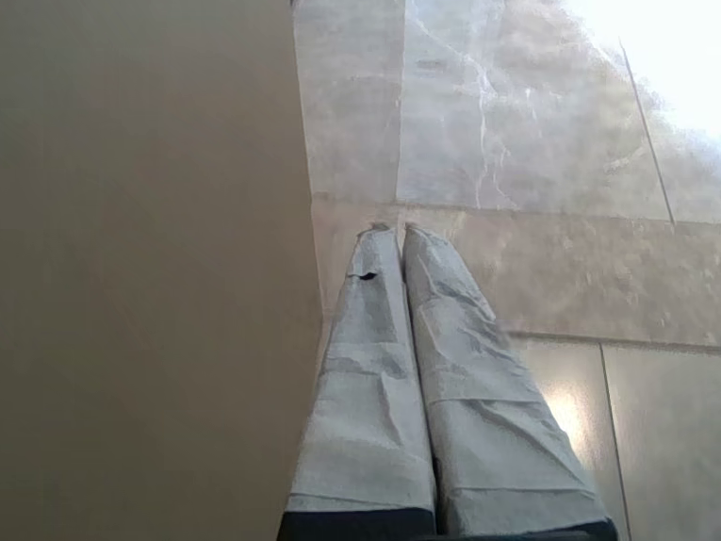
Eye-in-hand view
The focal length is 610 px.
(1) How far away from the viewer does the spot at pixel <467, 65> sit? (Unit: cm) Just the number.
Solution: 133.1
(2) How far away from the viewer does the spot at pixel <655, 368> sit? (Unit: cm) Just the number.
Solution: 86.6
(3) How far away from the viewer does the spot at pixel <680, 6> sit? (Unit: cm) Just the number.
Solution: 147.8
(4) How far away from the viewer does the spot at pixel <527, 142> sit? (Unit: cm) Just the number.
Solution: 117.1
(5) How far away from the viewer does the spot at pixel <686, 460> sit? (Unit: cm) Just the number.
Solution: 78.3
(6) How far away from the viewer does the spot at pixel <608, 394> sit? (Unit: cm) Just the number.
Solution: 84.1
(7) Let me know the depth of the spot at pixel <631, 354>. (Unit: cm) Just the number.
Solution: 87.9
